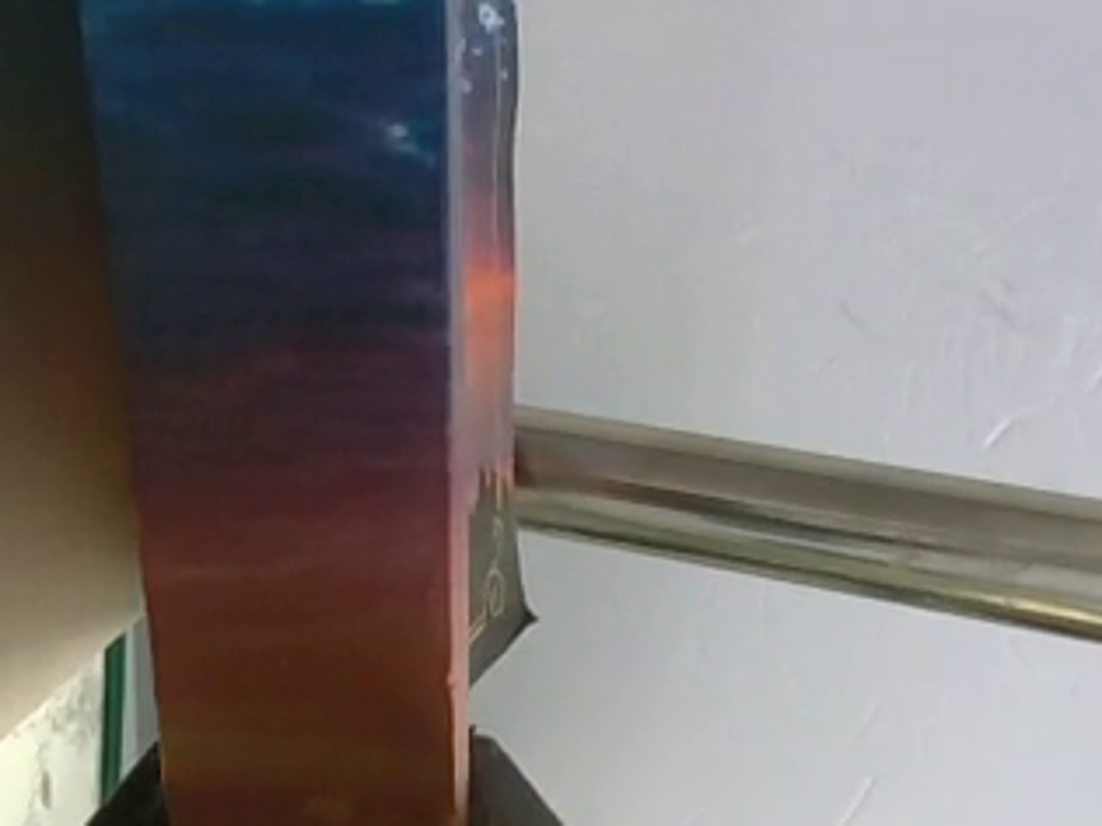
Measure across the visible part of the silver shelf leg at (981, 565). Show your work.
True span ≈ 2.4 cm
Edges: (973, 614), (997, 483)
Apparent span = √((997 − 973)² + (614 − 483)²) = 133 px
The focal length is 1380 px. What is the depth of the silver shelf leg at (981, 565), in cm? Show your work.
Distance = focal length × true span / apparent span = 1380 × 2.4 / 133 = 24.9 cm
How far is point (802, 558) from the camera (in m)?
0.256
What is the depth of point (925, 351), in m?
0.606
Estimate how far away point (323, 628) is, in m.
0.098
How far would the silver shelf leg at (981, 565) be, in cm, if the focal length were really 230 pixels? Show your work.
Distance = focal length × true span / apparent span = 230 × 2.4 / 133 = 4.2 cm
